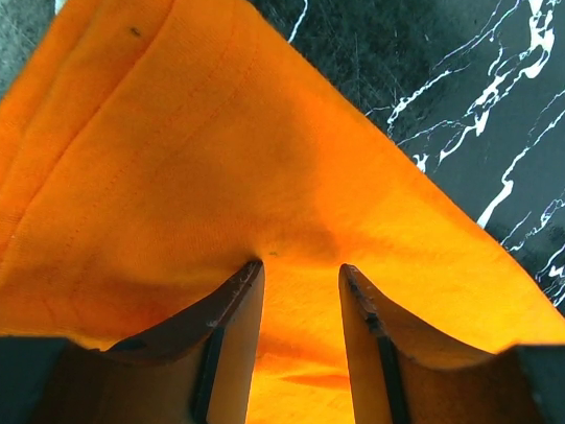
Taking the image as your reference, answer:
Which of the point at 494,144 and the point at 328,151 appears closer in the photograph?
the point at 328,151

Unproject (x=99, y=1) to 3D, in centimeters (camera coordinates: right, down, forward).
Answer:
(-3.9, -4.5, 9.0)

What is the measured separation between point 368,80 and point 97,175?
84mm

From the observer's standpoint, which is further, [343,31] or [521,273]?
[521,273]

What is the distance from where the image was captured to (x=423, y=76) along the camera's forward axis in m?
0.134

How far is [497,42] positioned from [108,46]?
0.408 ft

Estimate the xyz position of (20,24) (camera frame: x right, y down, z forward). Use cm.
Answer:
(-5.5, -4.0, 8.9)

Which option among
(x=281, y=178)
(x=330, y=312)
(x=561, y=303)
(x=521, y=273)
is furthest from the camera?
(x=561, y=303)

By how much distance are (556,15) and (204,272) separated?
0.155 m

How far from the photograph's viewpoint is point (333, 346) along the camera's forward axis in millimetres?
184

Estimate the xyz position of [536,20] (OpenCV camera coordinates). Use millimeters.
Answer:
(90, -68, 140)

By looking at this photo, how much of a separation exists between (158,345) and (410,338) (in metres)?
0.048

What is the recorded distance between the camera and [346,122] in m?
0.128

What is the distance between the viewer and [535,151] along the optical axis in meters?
0.179

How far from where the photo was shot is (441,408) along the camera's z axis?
0.050 m

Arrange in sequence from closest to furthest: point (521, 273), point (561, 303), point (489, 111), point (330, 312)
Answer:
point (489, 111)
point (330, 312)
point (521, 273)
point (561, 303)

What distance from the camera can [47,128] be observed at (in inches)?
3.95

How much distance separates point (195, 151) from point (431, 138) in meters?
0.088

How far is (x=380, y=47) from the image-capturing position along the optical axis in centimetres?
12.3

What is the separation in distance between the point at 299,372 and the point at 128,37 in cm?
14.7

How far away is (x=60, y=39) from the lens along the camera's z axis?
0.092 meters

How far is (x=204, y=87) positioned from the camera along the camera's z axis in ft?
0.348

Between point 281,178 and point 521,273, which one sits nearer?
point 281,178
